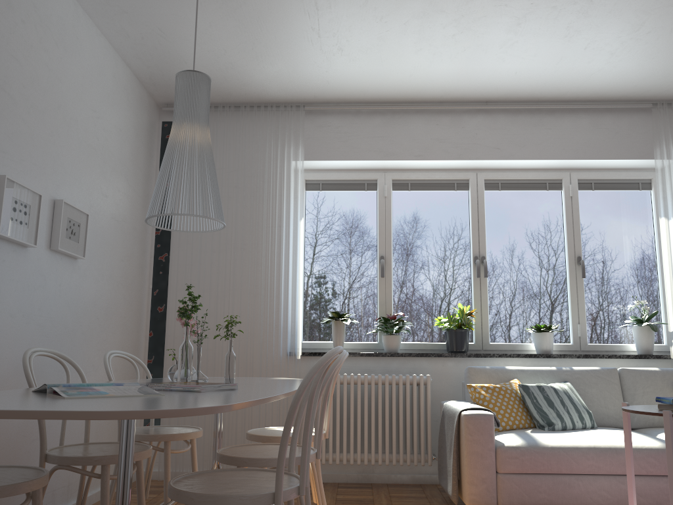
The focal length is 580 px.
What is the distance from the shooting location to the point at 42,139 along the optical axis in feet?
9.84

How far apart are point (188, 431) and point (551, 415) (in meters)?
2.15

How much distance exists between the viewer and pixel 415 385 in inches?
162

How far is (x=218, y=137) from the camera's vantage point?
4.62 m

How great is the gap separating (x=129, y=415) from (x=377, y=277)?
11.9ft

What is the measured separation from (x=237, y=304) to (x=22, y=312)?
5.82 ft

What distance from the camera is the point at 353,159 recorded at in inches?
183

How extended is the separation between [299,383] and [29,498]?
3.79ft

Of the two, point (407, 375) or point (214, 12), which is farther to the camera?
point (407, 375)

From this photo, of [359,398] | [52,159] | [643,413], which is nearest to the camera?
[643,413]

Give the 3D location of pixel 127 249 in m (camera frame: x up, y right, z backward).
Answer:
(0.09, -1.48, -4.12)

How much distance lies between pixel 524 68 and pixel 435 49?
0.71 metres

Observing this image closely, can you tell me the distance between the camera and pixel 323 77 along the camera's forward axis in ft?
13.9

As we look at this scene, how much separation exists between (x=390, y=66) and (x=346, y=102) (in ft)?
2.18

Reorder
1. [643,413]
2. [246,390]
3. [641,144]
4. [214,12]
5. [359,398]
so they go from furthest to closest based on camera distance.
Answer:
[641,144], [359,398], [214,12], [643,413], [246,390]

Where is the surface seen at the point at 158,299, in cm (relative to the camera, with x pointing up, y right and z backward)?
(-29, -138, -453)

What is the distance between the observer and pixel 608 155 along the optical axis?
15.0 feet

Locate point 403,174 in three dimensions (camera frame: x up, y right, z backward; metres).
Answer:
(0.73, 0.56, -4.84)

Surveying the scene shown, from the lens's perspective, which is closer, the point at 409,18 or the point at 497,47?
the point at 409,18

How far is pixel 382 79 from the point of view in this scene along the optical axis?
4.28 metres

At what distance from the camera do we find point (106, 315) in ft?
12.4

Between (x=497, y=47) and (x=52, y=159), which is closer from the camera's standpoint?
(x=52, y=159)

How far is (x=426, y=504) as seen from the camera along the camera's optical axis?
361cm
